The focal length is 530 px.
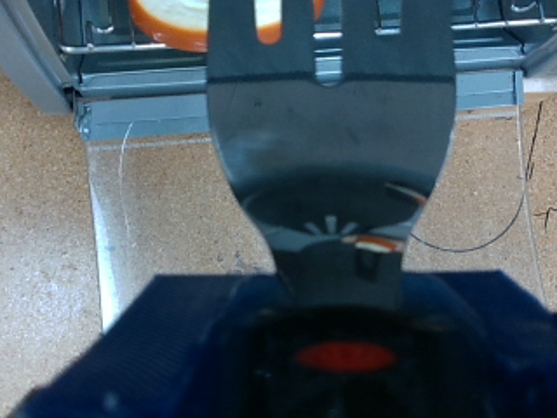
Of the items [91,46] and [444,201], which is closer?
[91,46]

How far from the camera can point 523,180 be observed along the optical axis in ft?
1.394

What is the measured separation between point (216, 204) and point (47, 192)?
11.8 cm

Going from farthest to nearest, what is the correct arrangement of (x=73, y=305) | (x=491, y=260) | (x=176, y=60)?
(x=491, y=260)
(x=73, y=305)
(x=176, y=60)

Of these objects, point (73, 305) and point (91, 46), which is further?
point (73, 305)

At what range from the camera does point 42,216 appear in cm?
37.5

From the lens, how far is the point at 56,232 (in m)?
0.375

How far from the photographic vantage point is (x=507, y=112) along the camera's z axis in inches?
16.33

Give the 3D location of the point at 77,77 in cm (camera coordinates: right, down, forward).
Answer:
(-11.6, -7.2, 29.7)

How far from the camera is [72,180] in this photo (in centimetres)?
38.0

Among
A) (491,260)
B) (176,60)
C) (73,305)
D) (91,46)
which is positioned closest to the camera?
(91,46)

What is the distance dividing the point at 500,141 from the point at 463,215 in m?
0.067

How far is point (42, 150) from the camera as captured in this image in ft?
1.248

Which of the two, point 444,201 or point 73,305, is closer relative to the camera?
point 73,305

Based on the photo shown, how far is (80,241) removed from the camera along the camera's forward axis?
0.376 metres

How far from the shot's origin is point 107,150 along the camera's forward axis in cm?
38.7

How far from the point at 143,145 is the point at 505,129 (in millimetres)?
282

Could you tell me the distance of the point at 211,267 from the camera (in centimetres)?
38.5

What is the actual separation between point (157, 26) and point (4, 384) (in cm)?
26.3

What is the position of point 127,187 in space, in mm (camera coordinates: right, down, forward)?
(-115, -15, 384)

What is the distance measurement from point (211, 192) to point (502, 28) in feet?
0.723

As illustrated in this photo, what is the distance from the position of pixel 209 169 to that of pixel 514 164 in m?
0.240

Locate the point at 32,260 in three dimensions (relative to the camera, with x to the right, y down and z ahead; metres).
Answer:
(-0.176, 0.036, 0.370)
